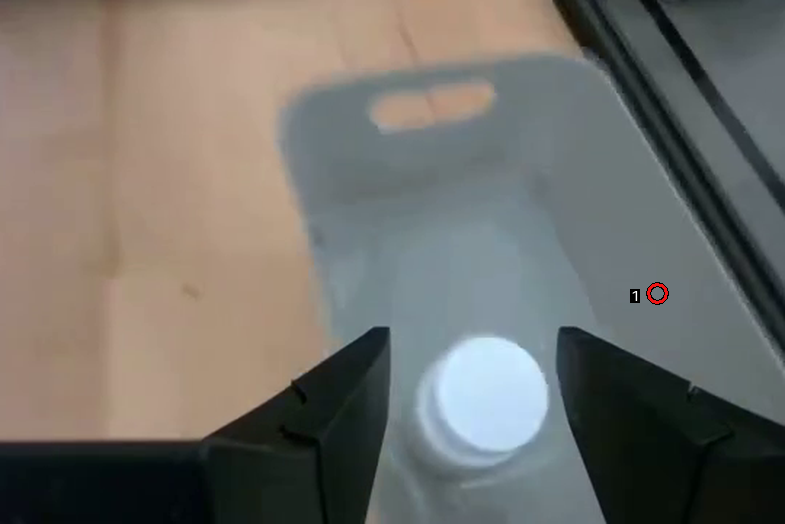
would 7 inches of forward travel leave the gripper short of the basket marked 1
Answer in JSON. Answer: {"result": false}
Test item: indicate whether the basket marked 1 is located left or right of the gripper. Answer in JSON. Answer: {"result": "right"}
